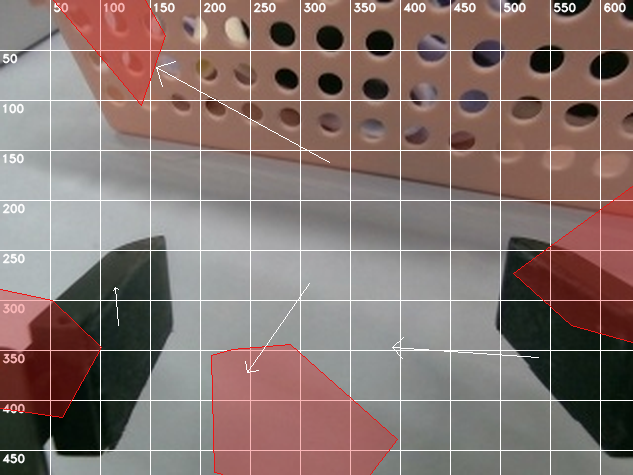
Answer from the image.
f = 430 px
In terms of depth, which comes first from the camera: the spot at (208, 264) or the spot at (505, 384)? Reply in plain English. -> Out of the spot at (208, 264) and the spot at (505, 384), closest to the camera is the spot at (505, 384).
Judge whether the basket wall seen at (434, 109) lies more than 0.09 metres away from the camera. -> yes
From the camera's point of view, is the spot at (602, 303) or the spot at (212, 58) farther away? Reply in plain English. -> Given the spot at (212, 58) and the spot at (602, 303), the farther one from the lens is the spot at (212, 58).
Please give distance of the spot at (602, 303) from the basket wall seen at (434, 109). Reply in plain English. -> Taking depth into account, the spot at (602, 303) and the basket wall seen at (434, 109) are 0.085 metres apart.
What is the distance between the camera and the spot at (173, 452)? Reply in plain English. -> Seen from the camera, the spot at (173, 452) lies at a depth of 0.106 metres.
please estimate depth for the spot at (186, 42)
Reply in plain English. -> The distance from the camera to the spot at (186, 42) comes out to 0.140 metres.
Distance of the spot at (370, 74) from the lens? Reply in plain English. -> Looking through the camera, the spot at (370, 74) is about 0.132 metres away.
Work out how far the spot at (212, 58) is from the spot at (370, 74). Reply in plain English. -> Straight-line distance, the spot at (212, 58) to the spot at (370, 74): 0.053 metres.
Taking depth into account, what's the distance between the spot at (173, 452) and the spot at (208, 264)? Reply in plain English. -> The spot at (173, 452) and the spot at (208, 264) sit about 0.058 metres from each other.
